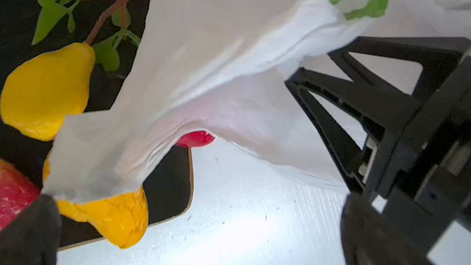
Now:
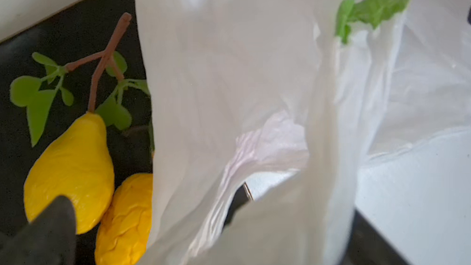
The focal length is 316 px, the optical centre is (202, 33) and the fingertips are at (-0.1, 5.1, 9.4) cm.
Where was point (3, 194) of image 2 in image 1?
out of view
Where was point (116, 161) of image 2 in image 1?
[91, 96]
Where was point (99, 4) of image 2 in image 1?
out of view
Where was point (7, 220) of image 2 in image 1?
out of view
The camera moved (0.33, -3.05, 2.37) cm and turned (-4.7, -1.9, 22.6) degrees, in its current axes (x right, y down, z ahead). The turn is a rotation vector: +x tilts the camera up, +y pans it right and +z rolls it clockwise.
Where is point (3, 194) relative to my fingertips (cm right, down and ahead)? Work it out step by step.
In image 1: out of view, so can't triangulate
Depth by eye ≈ 21.1 cm
Right of the camera ≈ -13.4 cm
Down from the camera ≈ 10.1 cm
Offset = (right, down, depth) − fingertips = (-13.4, 10.1, 21.1) − (-0.1, 5.1, 9.4) = (-13.3, 5.0, 11.7) cm
Between the fingers? no
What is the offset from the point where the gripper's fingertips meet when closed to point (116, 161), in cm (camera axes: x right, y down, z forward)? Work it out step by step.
In image 1: (91, 96)
Lens distortion: small, but non-square pixels can throw off triangulation
Depth by eye ≈ 21.7 cm
Right of the camera ≈ -5.9 cm
Down from the camera ≈ 8.2 cm
Offset = (right, down, depth) − fingertips = (-5.9, 8.2, 21.7) − (-0.1, 5.1, 9.4) = (-5.8, 3.1, 12.3) cm
Between the fingers? no
